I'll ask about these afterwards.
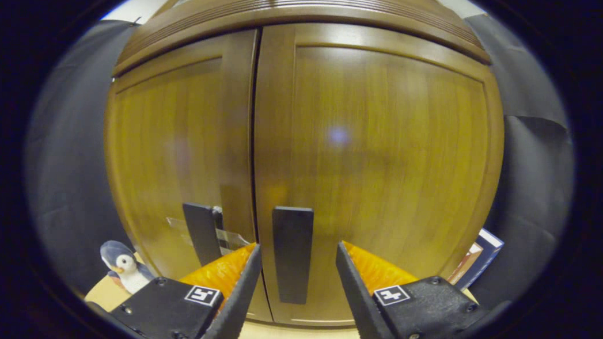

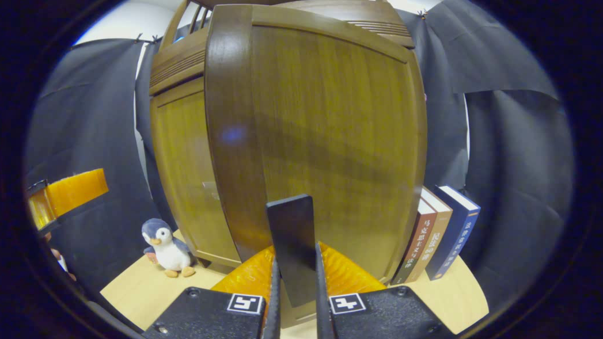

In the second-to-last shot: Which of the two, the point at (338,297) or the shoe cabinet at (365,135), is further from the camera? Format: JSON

{"estimate": "point at (338,297)"}

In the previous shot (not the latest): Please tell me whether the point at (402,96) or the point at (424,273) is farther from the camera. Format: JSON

{"estimate": "point at (424,273)"}

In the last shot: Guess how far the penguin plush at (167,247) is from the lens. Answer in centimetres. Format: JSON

{"estimate_cm": 41.2}

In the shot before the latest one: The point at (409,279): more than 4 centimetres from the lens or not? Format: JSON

{"estimate": true}

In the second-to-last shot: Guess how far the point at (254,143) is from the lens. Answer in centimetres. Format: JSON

{"estimate_cm": 15.5}

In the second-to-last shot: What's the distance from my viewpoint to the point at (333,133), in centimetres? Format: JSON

{"estimate_cm": 14.4}

